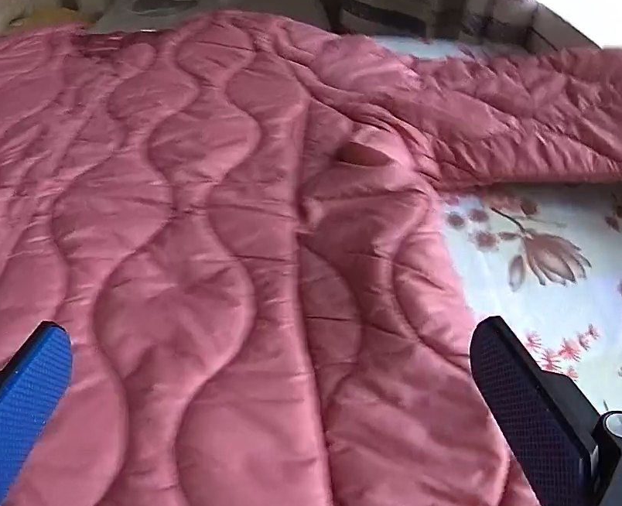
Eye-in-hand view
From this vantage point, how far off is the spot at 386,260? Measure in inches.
9.0
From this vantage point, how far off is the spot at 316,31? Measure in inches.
17.6
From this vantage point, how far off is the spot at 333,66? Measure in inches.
15.5
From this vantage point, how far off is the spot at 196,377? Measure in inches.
7.7
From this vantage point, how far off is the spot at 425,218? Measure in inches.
9.8
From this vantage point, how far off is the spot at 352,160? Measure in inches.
11.5
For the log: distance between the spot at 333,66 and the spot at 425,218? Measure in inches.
8.2
